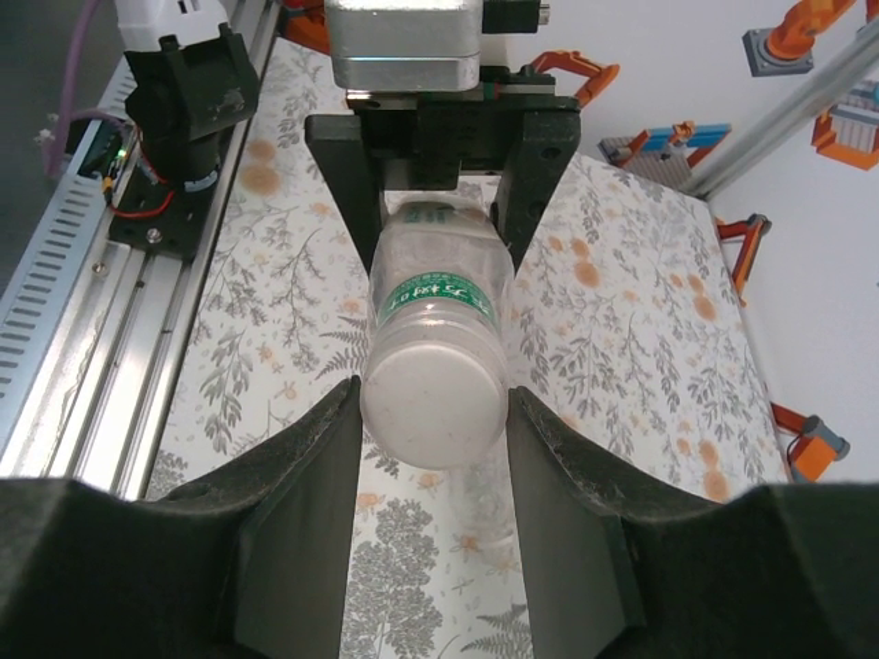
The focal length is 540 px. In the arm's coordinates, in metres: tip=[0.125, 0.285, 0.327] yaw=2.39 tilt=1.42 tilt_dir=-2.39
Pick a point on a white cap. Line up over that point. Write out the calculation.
White cap: pixel (434, 380)
Going straight down, the gripper lands at: (435, 396)
Offset right in the picture ~ -0.006 m
Offset up in the picture ~ -0.001 m
Picture right, in the arm's axes = (cos(yaw), sin(yaw)) = (cos(2.39), sin(2.39)) = (-0.731, 0.683)
Picture up, in the arm's axes = (-sin(yaw), cos(yaw)) = (-0.683, -0.731)
Move = offset right * picture right + offset up * picture up = -0.006 * (-0.731, 0.683) + (-0.001) * (-0.683, -0.731) = (0.005, -0.003) m
Goal = tip + move = (0.125, 0.285) + (0.005, -0.003) = (0.130, 0.282) m
Distance to move = sqrt(0.005**2 + (-0.003)**2) = 0.006 m
Already lined up (within 0.02 m)? 0.006 < 0.02, so yes
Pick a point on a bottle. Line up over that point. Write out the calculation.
Bottle: pixel (441, 278)
Going straight down, the gripper lands at: (435, 396)
Offset right in the picture ~ 0.003 m
Offset up in the picture ~ 0.044 m
Picture right, in the arm's axes = (cos(yaw), sin(yaw)) = (cos(2.39), sin(2.39)) = (-0.731, 0.683)
Picture up, in the arm's axes = (-sin(yaw), cos(yaw)) = (-0.683, -0.731)
Move = offset right * picture right + offset up * picture up = 0.003 * (-0.731, 0.683) + 0.044 * (-0.683, -0.731) = (-0.032, -0.030) m
Goal = tip + move = (0.125, 0.285) + (-0.032, -0.030) = (0.093, 0.255) m
Distance to move = sqrt((-0.032)**2 + (-0.030)**2) = 0.044 m
Already lined up (within 0.02 m)? 0.044 >= 0.02, so no
